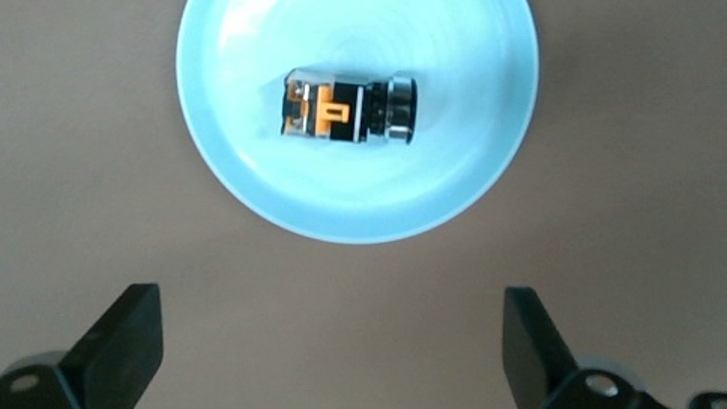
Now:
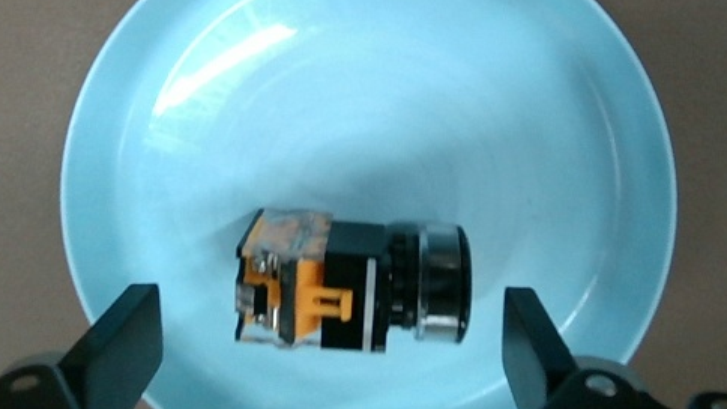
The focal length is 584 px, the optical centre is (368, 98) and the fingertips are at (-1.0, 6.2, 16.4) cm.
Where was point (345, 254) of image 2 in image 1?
[345, 83]
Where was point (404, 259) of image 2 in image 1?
[379, 93]
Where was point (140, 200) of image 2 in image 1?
[221, 62]
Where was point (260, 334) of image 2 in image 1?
[295, 131]
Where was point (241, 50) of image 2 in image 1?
out of view
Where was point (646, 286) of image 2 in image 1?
[517, 125]
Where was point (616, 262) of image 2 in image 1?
[503, 113]
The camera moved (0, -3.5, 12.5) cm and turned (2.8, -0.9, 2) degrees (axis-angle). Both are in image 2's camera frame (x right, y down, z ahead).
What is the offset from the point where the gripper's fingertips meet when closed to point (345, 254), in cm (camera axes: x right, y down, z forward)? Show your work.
Match in image 1: (345, 83)
Lens distortion: small
Without the rotation = (345, 83) rotated by (-2.8, 0.9, -2) degrees = (354, 112)
Disparity in y = 112 - 254 = -142 px
Pixels from centre = 112 - 98 = 14 px
Depth = (focal length * move down - pixels from centre * move ahead) / disparity = (584 * (-3.5) - 14 * 12.5) / (-142) = (-2044 - 175) / (-142) = -2219 / (-142) = 15.6 cm
Right of the camera = (x - centre x) * depth / focal length = (345 - 368) * 15.6 / 584 = -0.6 cm
Down from the camera = (y - centre y) * depth / focal length = (254 - 98) * 15.6 / 584 = 4.2 cm
From the fingertips = (right, down, depth) - fingertips = (-0.6, 4.2, 15.6) - (-1.0, 6.2, 16.4) = (0.4, -2.0, -0.8) cm
Between the fingers? no
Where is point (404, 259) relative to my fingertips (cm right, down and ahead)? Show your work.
Match in image 1: (379, 93)
Lens distortion: small
Without the rotation = (379, 93) rotated by (-2.8, 0.9, -2) degrees = (389, 121)
Disparity in y = 121 - 259 = -138 px
Pixels from centre = 121 - 98 = 23 px
Depth = (focal length * move down - pixels from centre * move ahead) / disparity = (584 * (-3.5) - 23 * 12.5) / (-138) = (-2044 - 287.5) / (-138) = -2331.5 / (-138) = 16.9 cm
Right of the camera = (x - centre x) * depth / focal length = (404 - 368) * 16.9 / 584 = 1.0 cm
Down from the camera = (y - centre y) * depth / focal length = (259 - 98) * 16.9 / 584 = 4.7 cm
From the fingertips = (right, down, depth) - fingertips = (1.0, 4.7, 16.9) - (-1.0, 6.2, 16.4) = (2.0, -1.5, 0.5) cm
Between the fingers? maybe
